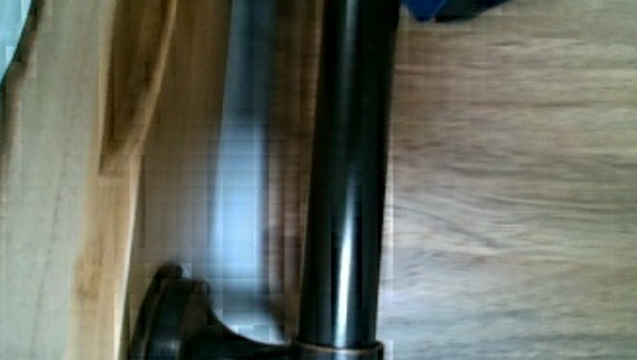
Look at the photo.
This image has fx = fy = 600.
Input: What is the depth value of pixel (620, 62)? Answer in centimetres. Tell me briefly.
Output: Looks like 23.4 cm.
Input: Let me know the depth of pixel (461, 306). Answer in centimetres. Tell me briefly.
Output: Close to 22.9 cm.
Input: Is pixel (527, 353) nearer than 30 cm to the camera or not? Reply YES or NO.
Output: YES
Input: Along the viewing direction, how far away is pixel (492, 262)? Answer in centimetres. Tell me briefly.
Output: I'd say 23.0 cm.
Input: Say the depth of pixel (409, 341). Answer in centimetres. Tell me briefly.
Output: The depth is 22.9 cm.
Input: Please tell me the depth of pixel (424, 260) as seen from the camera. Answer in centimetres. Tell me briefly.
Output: 23.1 cm, roughly.
